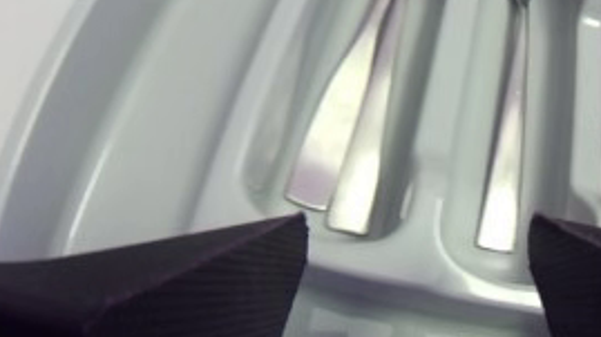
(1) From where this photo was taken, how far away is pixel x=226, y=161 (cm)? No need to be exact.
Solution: 16 cm.
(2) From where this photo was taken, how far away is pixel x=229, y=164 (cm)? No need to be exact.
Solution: 16 cm.
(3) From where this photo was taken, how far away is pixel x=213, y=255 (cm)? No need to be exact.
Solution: 8 cm.
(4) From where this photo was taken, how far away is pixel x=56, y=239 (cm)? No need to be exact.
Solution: 20 cm.
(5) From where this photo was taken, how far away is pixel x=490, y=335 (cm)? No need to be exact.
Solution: 17 cm.
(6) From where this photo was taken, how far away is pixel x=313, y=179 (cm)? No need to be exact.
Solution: 21 cm.
